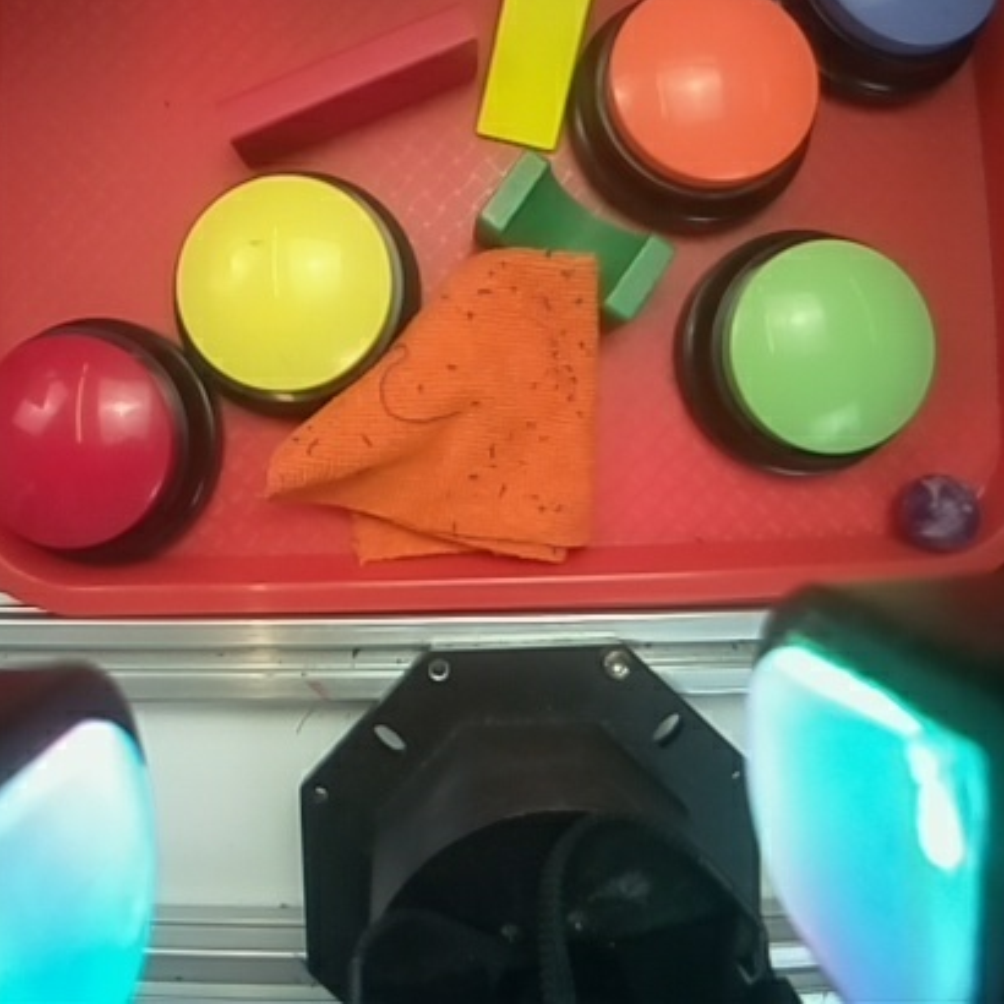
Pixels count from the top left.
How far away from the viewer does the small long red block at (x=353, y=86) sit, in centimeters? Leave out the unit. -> 26.5
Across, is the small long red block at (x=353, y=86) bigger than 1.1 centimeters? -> yep
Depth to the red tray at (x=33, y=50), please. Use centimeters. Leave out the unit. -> 29.0
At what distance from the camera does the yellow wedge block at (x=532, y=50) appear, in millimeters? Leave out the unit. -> 280
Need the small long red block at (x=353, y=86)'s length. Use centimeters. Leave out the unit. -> 8.8
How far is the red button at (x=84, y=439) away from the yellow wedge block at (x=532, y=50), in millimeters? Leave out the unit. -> 201
